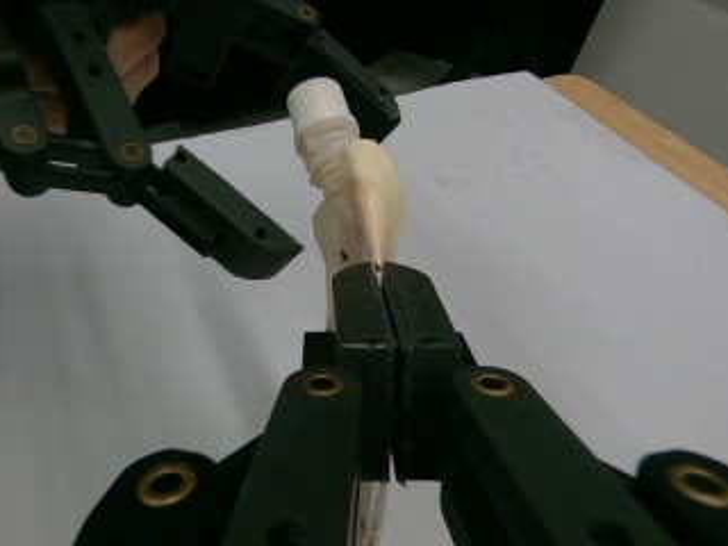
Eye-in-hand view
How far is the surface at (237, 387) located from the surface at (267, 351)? 2.6 cm
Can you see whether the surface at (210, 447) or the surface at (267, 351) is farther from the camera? the surface at (267, 351)
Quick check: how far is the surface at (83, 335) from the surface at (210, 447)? 10.0 cm
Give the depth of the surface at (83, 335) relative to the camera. 26.1 cm
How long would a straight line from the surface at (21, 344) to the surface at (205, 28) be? 20.1 cm
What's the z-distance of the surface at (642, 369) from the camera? 28.1 cm
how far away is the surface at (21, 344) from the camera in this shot 25.3 cm
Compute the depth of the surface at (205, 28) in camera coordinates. 16.1 cm
